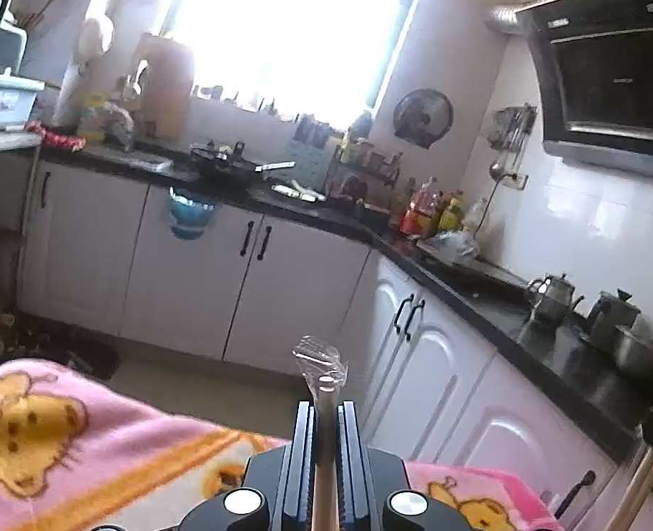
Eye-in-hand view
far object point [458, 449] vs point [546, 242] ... point [546, 242]
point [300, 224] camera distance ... 1.56 meters
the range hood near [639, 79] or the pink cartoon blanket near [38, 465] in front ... the pink cartoon blanket
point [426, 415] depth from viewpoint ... 1.04 meters
